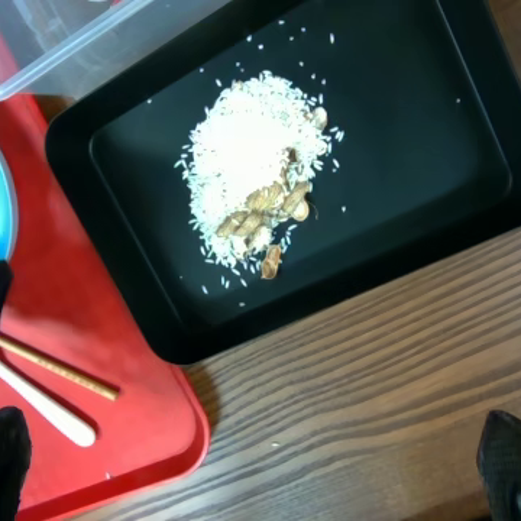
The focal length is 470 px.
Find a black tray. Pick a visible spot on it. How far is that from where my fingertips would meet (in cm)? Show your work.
Where the fingertips would meet: pixel (252, 432), depth ≈ 9.5 cm
Black tray: pixel (442, 181), depth ≈ 29.8 cm
Ahead = object depth - fingertip depth = 29.8 - 9.5 = 20.3 cm
Right of the fingertips ≈ 12.0 cm
Down from the fingertips ≈ -8.5 cm
Distance = √(ahead² + right² + down²) = √(20.3² + 12.0² + (-8.5)²) = 25.1 cm
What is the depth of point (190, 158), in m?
0.33
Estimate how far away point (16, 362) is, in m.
0.39
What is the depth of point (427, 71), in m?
0.28
